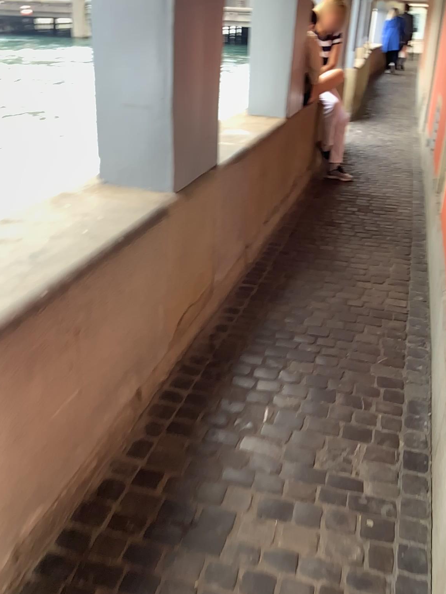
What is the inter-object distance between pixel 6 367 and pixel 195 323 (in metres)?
1.45

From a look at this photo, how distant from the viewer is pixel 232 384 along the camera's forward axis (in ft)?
7.96

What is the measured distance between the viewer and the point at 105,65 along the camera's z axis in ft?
7.12

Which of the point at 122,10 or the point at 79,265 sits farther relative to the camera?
the point at 122,10

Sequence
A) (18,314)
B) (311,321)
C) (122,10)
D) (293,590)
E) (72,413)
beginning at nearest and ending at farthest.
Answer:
(18,314)
(293,590)
(72,413)
(122,10)
(311,321)

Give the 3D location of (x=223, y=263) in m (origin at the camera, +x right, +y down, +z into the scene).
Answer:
(0.01, -0.17, 3.07)

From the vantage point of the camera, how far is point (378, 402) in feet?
7.68

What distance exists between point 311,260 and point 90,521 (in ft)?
7.64

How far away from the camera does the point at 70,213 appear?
2033 millimetres

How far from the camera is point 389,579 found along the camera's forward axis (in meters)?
1.60

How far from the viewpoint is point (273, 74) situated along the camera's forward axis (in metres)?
4.03

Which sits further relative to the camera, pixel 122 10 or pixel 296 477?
pixel 122 10

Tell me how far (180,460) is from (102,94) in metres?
1.31

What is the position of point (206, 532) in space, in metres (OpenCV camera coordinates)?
(-0.04, 0.64, 1.72)

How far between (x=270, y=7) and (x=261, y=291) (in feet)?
6.28

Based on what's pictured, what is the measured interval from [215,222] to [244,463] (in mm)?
1203

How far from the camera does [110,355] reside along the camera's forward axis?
6.24 feet

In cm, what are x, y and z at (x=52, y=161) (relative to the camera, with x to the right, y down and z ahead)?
(-61, -48, 219)

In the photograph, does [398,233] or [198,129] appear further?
[398,233]

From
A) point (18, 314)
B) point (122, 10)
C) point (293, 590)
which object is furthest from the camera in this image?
point (122, 10)

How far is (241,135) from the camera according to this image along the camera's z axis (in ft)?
11.4

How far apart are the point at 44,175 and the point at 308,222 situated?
2.54 m

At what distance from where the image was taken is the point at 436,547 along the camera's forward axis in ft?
4.99
